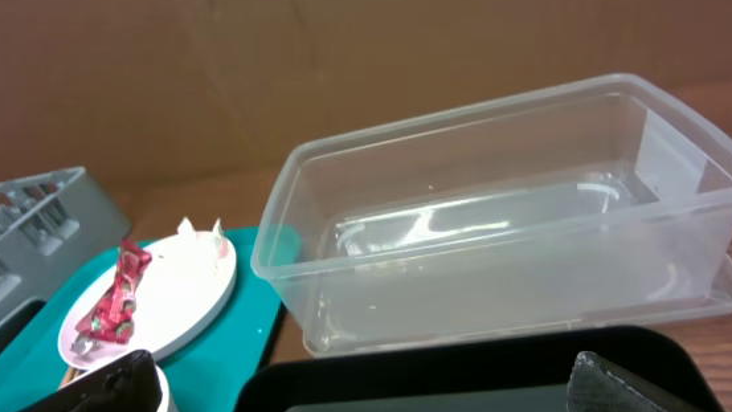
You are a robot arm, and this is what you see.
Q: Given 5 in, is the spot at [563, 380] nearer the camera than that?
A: Nope
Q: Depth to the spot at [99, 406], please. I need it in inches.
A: About 2.9 in
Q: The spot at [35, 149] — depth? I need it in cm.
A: About 70.8 cm
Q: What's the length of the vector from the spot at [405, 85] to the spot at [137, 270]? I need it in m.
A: About 0.394 m
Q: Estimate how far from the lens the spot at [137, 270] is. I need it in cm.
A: About 45.4 cm
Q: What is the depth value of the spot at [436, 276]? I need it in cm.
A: About 28.0 cm
